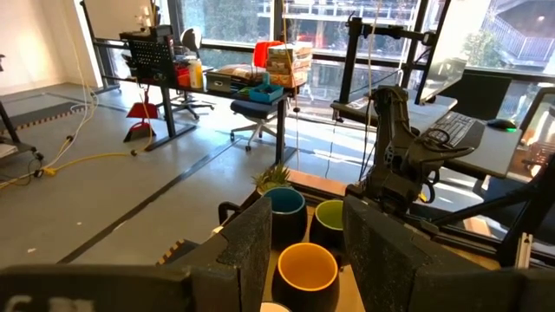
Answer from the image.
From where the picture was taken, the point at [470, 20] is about 113.1 centimetres away.
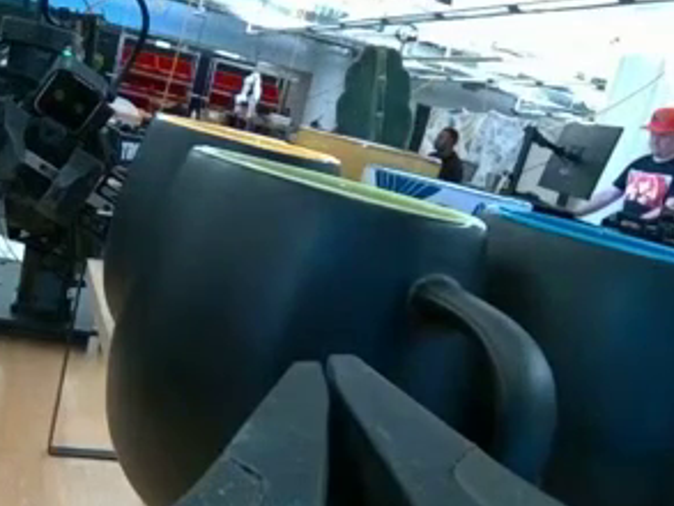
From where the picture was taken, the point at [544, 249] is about 22.9 centimetres away.
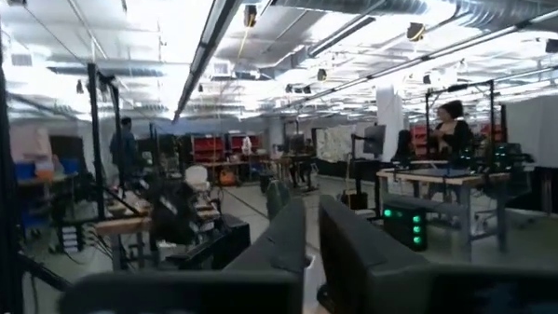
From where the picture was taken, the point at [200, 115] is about 552.1 centimetres away.
